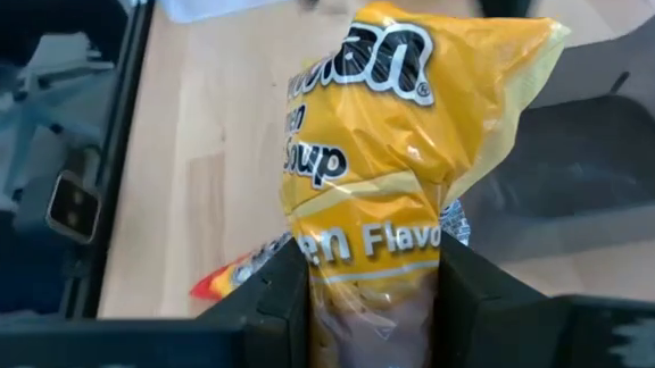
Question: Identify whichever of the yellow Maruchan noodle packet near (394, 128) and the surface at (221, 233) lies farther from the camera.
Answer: The surface at (221, 233)

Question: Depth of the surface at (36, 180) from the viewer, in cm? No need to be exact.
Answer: Roughly 25 centimetres

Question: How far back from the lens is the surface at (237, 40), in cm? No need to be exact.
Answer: Roughly 40 centimetres

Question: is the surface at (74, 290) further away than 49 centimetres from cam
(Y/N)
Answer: N

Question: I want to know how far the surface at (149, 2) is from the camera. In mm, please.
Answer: Roughly 461 millimetres

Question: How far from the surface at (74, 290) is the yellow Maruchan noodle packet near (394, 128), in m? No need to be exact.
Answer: Roughly 0.29 metres

